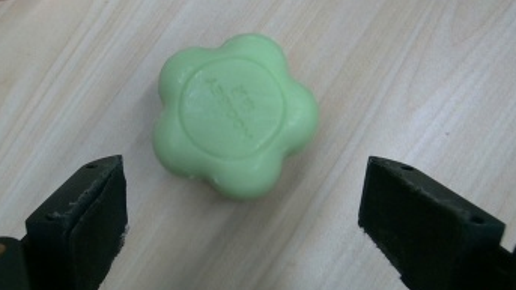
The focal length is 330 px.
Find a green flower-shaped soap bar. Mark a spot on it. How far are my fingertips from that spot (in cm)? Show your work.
Where the fingertips would meet: at (244, 173), depth ≈ 11.2 cm
Green flower-shaped soap bar: at (239, 117), depth ≈ 11.7 cm
Forward = object depth - fingertip depth = 11.7 - 11.2 = 0.5 cm
Right of the fingertips ≈ -0.1 cm
Down from the fingertips ≈ -2.0 cm
Distance = √(forward² + right² + down²) = √(0.5² + (-0.1)² + (-2.0)²) = 2.1 cm
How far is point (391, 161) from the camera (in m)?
0.090
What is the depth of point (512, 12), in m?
0.154
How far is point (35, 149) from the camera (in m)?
0.157
